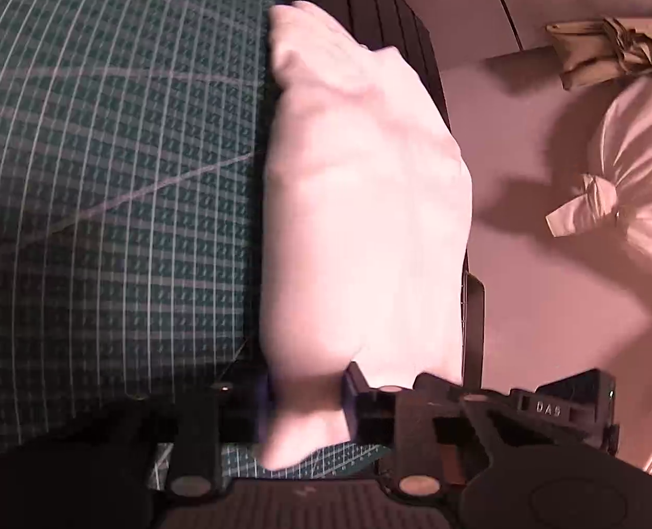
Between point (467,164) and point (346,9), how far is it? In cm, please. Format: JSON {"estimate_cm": 97.8}
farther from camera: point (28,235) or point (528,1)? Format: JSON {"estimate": "point (528,1)"}
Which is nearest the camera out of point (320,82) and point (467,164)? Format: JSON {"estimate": "point (320,82)"}
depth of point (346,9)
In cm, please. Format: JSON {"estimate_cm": 30.7}
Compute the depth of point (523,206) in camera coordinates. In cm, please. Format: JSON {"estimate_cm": 105.1}
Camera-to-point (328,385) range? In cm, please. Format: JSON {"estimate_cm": 14.9}
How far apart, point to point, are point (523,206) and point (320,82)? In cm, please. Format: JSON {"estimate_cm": 105.2}
